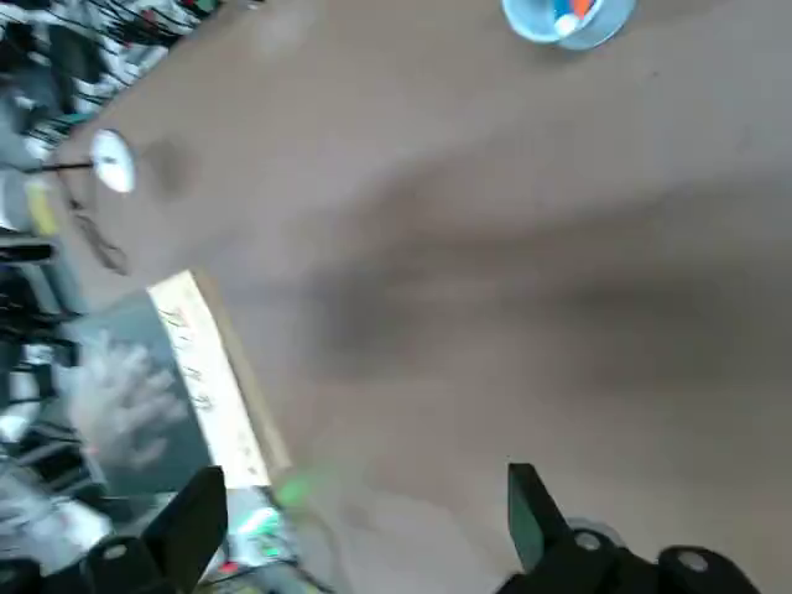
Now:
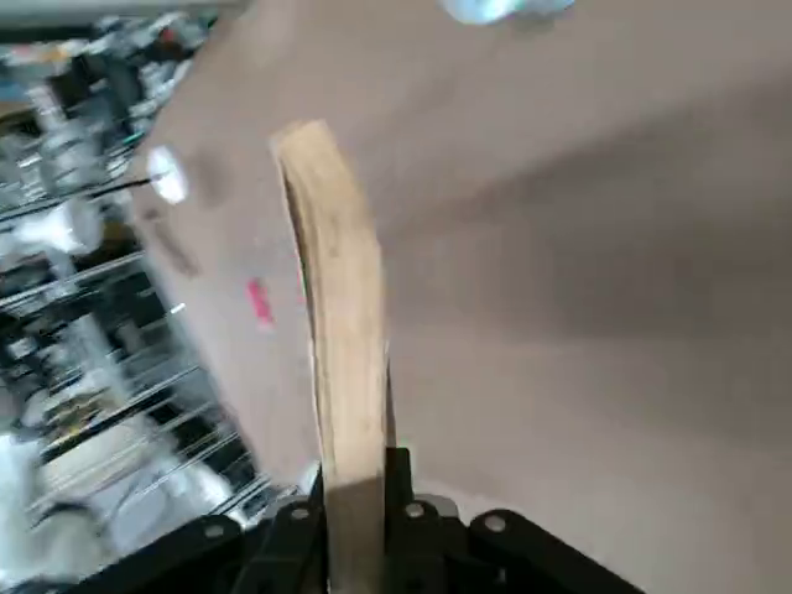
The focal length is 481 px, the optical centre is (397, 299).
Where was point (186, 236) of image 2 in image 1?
[119, 232]
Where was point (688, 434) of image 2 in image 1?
[653, 429]
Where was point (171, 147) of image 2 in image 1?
[119, 135]
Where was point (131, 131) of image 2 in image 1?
[73, 111]
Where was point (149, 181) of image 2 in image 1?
[87, 166]
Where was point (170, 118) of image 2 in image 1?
[129, 103]
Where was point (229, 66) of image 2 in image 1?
[220, 57]
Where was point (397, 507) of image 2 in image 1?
on the gripper
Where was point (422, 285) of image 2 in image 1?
[405, 289]
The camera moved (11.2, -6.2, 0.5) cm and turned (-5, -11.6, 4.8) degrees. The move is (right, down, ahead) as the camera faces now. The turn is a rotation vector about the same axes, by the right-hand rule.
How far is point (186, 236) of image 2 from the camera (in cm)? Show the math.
Match in image 1: (119, 232)
Lens distortion: small
With the camera's turn undone = (119, 232) rotated by (5, 11.6, -4.8) degrees = (228, 214)
Shift in x = 228 - 186 = 42 px
Pixels from centre = 228 - 397 = -169 px
Depth = (focal length * move right - pixels from centre * move ahead) / shift = (481 * 11.2 - (-169) * 0.5) / 42 = (5387.2 - (-84.5)) / 42 = 5471.7 / 42 = 130.3 cm
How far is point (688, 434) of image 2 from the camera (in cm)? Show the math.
Match in image 1: (653, 429)
Lens distortion: small
With the camera's turn undone = (653, 429) rotated by (5, 11.6, -4.8) degrees = (798, 372)
Shift in x = 798 - 688 = 110 px
Pixels from centre = 798 - 397 = 401 px
Depth = (focal length * move right - pixels from centre * move ahead) / shift = (481 * 11.2 - 401 * 0.5) / 110 = (5387.2 - 200.5) / 110 = 5186.7 / 110 = 47.2 cm
